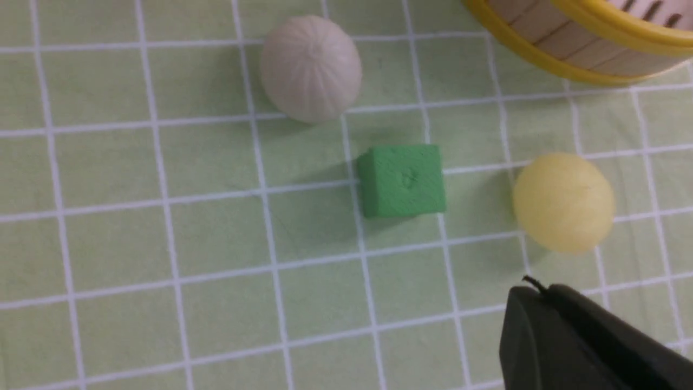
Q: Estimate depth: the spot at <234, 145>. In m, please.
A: 0.256 m
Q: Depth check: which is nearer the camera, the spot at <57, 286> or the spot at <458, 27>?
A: the spot at <57, 286>
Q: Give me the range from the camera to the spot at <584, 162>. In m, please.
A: 0.270 m
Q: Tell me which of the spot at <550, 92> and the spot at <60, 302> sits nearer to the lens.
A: the spot at <60, 302>
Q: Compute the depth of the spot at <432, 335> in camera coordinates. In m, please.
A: 0.270 m
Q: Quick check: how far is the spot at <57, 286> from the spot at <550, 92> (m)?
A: 0.290 m
